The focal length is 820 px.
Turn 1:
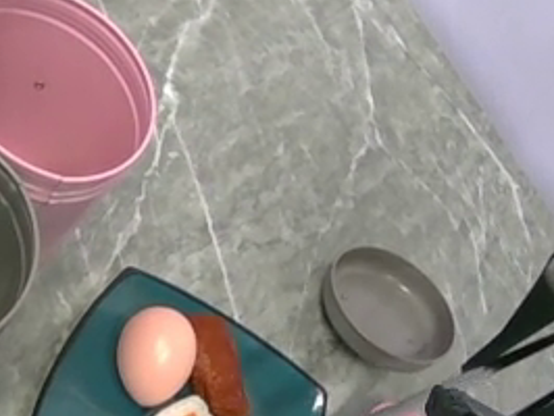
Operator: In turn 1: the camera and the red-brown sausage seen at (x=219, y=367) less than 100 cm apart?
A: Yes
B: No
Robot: A: Yes
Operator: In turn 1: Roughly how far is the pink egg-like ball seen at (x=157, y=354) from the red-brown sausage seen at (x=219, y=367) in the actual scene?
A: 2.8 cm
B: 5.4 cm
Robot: B: 5.4 cm
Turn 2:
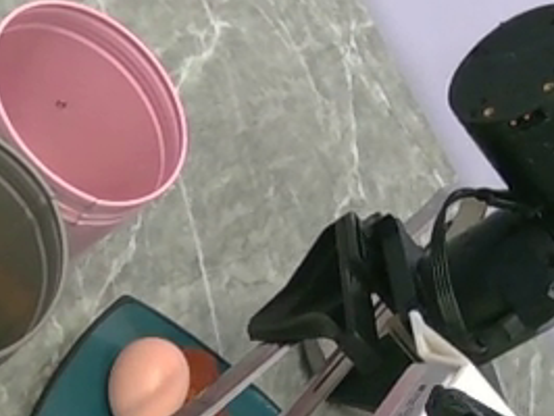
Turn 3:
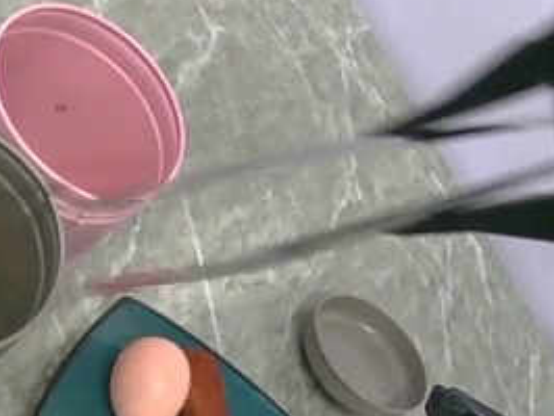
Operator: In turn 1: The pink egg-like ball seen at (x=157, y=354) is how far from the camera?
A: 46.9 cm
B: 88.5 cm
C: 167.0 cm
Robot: A: 46.9 cm
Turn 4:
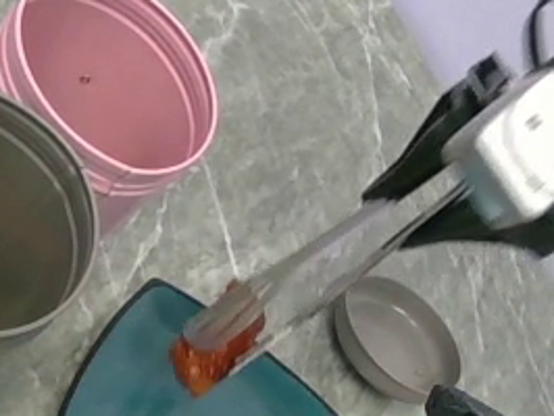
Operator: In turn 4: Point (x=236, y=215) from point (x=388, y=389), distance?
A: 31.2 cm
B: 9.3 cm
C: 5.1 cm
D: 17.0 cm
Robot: D: 17.0 cm
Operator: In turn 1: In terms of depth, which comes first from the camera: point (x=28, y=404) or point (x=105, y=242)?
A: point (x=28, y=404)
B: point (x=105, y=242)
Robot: A: point (x=28, y=404)
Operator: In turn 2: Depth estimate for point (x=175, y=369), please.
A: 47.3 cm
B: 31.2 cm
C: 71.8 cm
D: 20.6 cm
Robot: A: 47.3 cm
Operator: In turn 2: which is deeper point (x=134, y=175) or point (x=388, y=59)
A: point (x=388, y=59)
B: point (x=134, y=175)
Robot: A: point (x=388, y=59)
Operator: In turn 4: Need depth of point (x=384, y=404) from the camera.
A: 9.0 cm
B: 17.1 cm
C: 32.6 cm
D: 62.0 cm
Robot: D: 62.0 cm
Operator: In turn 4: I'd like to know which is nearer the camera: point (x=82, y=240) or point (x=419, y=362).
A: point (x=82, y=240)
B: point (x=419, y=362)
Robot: A: point (x=82, y=240)
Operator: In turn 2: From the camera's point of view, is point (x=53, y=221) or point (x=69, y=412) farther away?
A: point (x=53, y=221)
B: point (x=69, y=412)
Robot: B: point (x=69, y=412)
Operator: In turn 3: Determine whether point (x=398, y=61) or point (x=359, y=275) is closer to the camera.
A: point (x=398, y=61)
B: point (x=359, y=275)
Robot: B: point (x=359, y=275)
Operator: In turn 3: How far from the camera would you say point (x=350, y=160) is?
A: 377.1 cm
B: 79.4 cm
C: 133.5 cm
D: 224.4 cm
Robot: B: 79.4 cm
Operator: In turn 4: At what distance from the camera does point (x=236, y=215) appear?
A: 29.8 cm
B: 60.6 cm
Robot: B: 60.6 cm
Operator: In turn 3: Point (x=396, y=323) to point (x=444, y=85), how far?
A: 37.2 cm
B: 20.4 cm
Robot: A: 37.2 cm
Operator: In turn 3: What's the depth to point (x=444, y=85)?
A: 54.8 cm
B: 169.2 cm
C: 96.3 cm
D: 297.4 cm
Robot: C: 96.3 cm
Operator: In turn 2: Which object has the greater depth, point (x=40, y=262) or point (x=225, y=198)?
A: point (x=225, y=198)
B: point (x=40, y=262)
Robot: A: point (x=225, y=198)
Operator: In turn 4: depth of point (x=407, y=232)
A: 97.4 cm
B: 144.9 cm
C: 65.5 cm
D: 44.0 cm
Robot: D: 44.0 cm
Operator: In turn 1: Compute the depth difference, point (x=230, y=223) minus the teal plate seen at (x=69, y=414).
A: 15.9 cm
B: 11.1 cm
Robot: A: 15.9 cm
